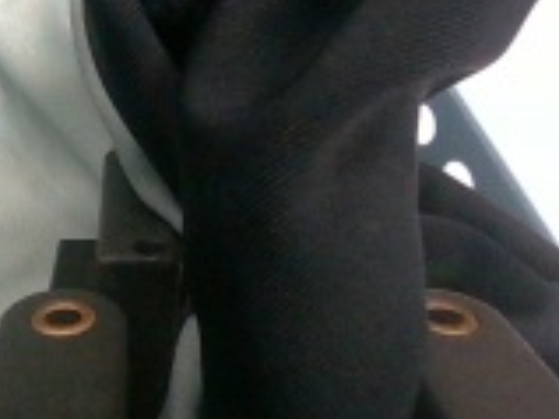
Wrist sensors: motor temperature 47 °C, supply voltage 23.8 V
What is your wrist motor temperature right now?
47 °C
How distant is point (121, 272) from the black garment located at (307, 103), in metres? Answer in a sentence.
The segment joining the black garment located at (307, 103) and point (121, 272) has a length of 0.029 m.
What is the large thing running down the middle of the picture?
It is a bunched-up piece of black fabric.
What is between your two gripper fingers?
Dark folded cloth
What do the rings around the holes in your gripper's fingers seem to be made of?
Copper or brass-coloured metal
